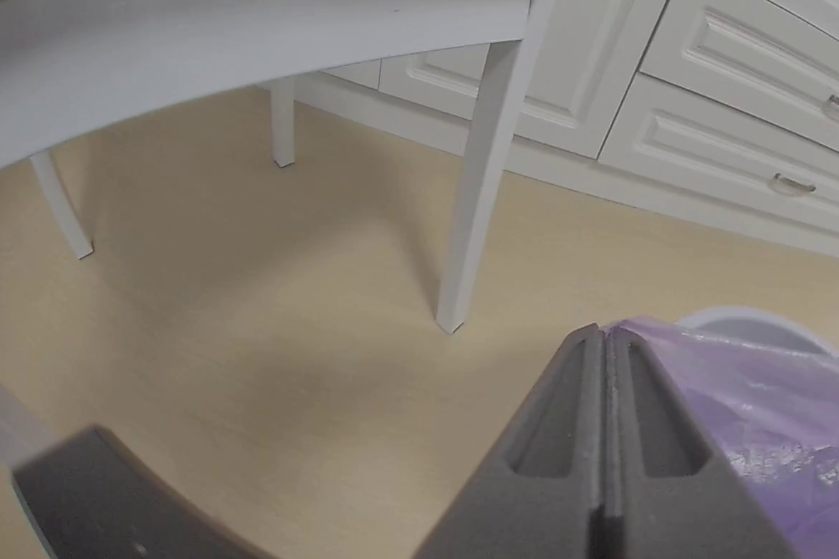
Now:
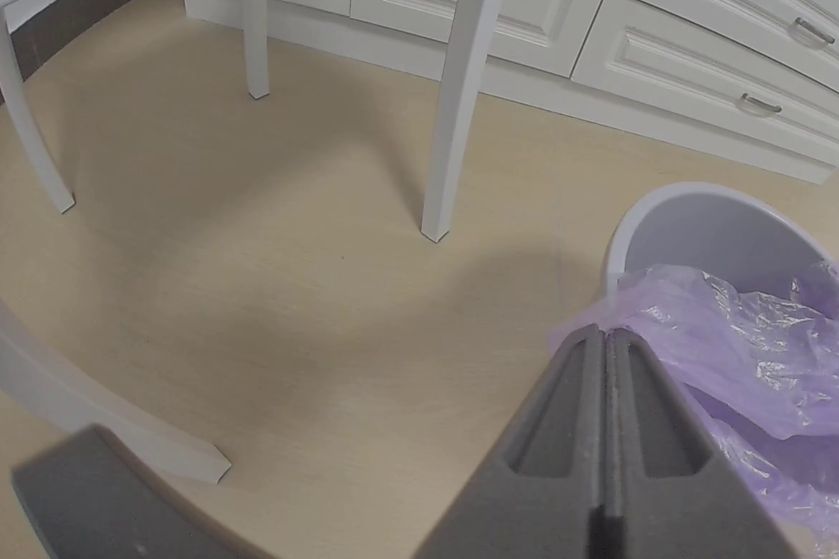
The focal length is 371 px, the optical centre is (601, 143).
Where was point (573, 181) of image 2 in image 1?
[597, 269]
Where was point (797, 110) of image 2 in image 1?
[831, 187]
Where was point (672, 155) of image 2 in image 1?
[701, 237]
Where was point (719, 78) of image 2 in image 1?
[751, 159]
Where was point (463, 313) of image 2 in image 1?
[475, 412]
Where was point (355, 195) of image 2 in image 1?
[371, 278]
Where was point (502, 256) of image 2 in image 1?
[519, 351]
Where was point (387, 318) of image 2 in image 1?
[396, 412]
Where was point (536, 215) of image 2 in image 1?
[556, 307]
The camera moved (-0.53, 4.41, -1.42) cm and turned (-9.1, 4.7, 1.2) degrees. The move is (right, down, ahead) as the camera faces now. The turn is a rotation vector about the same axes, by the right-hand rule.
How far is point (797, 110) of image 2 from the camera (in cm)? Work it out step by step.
Match in image 1: (831, 187)
Lens distortion: too large to triangulate
Estimated depth ≈ 77.3 cm
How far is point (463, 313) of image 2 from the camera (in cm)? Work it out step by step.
Match in image 1: (475, 412)
Lens distortion: too large to triangulate
Estimated depth ≈ 35.7 cm
